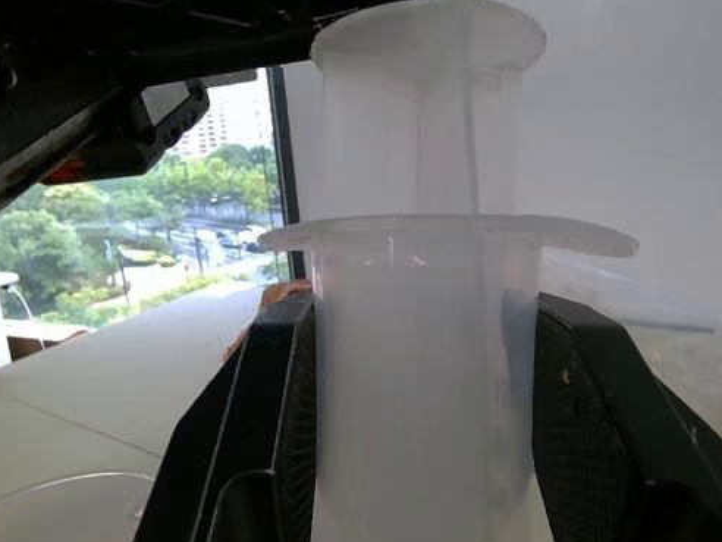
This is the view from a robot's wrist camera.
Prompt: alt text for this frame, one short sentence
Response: A translucent plastic syringe-like tube is held upright between two black gripper jaws near a window.

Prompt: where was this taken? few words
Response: Indoors, beside a window

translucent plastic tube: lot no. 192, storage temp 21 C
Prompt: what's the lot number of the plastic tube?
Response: Lot no. 192

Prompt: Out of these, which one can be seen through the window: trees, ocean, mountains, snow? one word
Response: Trees

Prompt: Which one is less deep in the scene, the syringe near (416, 369) or the surface at (112, 428)? Tell me briefly.
Response: The syringe near (416, 369) is nearer.

Prompt: I'd like the distance from the camera to the surface at (22, 401). Tell me briefly.
Response: Estimated at 53.9 cm.

Prompt: How far is the surface at (451, 332) away from the syringe near (416, 369)? Tell me briefly.
Response: My estimate is 0.7 cm.

Prompt: What depth does the camera see the surface at (509, 235) at? Tell me briefly.
Response: Close to 8.0 cm.

